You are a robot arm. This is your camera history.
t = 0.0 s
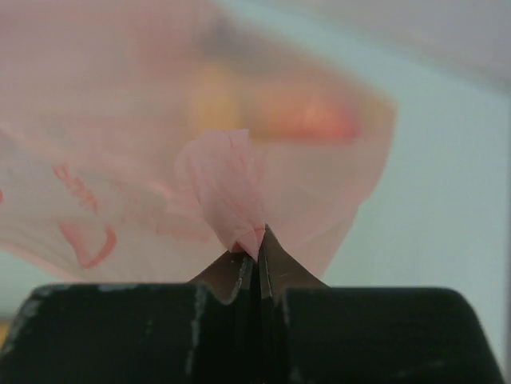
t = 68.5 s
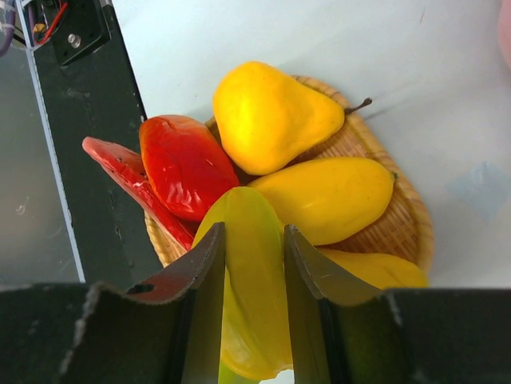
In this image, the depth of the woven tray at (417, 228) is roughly 21 centimeters.
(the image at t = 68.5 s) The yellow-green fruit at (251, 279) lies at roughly 14 centimeters from the camera.
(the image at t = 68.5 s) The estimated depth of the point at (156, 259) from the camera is 29 centimeters.
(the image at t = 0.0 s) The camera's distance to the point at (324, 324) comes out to 3 centimeters.
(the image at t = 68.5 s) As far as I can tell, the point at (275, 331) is 13 centimeters from the camera.
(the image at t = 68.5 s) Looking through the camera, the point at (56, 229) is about 34 centimeters away.
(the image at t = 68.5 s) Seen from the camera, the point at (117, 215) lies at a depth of 31 centimeters.
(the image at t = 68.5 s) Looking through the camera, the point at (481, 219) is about 21 centimeters away.
